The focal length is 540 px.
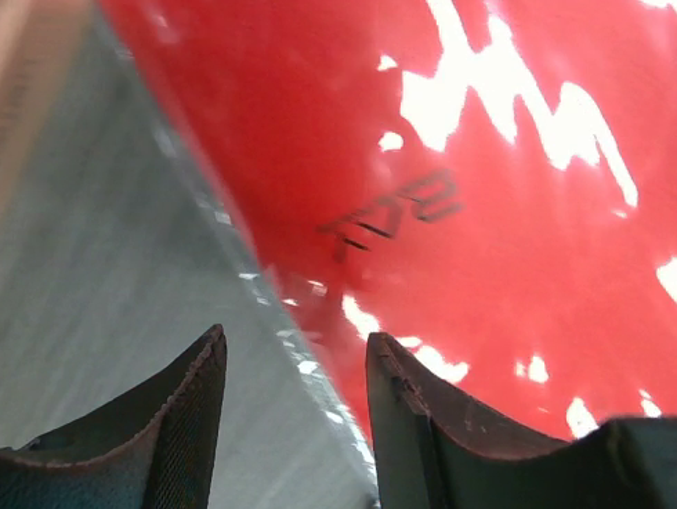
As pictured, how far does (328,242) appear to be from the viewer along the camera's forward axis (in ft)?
0.547

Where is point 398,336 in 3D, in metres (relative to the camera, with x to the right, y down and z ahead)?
(0.020, 0.028, 0.182)

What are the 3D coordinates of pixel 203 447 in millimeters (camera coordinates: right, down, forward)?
(-27, 39, 106)

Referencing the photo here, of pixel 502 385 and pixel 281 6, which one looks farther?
pixel 502 385

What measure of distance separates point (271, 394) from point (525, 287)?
0.305 ft

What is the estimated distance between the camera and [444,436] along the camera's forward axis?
77 mm

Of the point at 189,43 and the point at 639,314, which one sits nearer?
the point at 189,43

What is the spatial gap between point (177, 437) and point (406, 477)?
0.128 ft

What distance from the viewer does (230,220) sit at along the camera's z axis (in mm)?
162

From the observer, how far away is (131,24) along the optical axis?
0.138 metres

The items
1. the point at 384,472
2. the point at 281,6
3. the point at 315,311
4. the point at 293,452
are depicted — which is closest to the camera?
the point at 384,472

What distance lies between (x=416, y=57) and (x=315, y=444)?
13.6 cm

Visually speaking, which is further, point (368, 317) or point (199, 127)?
point (368, 317)

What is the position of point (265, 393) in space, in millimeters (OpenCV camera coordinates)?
(-25, 48, 187)

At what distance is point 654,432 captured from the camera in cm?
3.6

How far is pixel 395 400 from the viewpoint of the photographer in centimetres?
10.1

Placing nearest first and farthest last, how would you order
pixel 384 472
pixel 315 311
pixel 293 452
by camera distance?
1. pixel 384 472
2. pixel 315 311
3. pixel 293 452

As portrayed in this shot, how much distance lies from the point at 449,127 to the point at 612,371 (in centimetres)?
10.9

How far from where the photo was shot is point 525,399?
7.78 inches

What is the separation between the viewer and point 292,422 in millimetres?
193

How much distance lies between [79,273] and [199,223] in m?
0.041

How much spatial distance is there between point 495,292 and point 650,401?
0.080m

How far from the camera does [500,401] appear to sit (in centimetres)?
19.7
